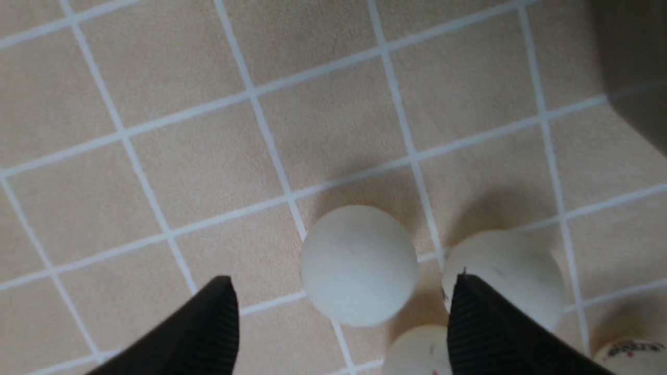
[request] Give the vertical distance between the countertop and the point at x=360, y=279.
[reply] It's 3.3 cm up.
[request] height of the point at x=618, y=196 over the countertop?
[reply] It's 0.0 cm up.
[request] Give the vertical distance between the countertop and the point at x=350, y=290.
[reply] It's 3.3 cm up.
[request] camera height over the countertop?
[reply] The camera is at 16.5 cm.
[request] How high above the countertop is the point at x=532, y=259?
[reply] It's 2.9 cm up.
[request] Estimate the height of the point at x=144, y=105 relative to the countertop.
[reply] Its height is 0.0 cm.
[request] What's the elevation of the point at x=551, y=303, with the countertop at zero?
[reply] It's 3.5 cm up.
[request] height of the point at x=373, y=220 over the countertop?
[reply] Its height is 2.0 cm.
